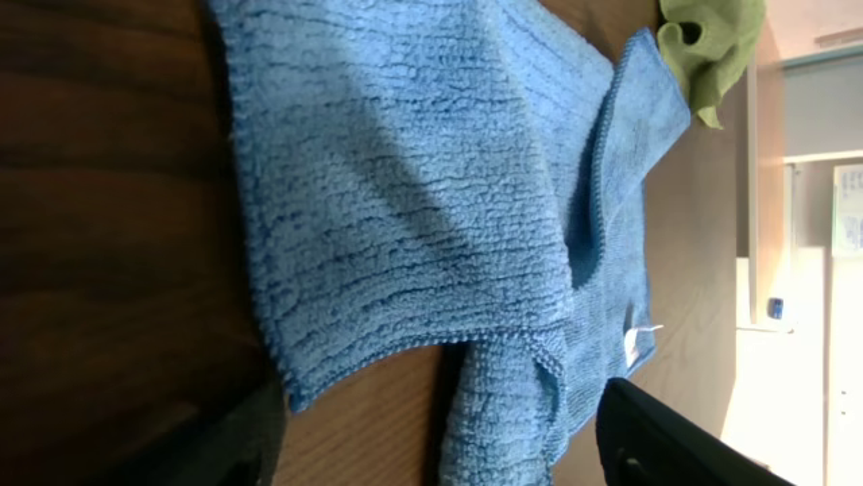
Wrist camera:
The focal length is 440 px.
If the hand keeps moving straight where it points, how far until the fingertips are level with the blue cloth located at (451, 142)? 4.8 centimeters in the pointing direction.
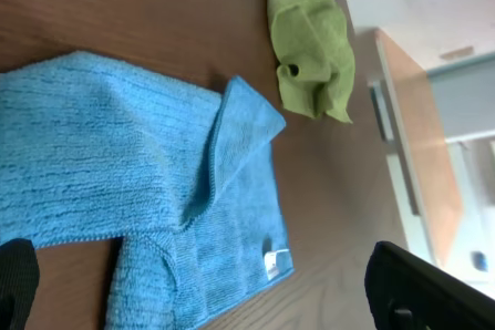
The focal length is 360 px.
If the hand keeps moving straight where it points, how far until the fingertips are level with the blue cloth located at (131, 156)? 12.4 centimeters in the pointing direction.
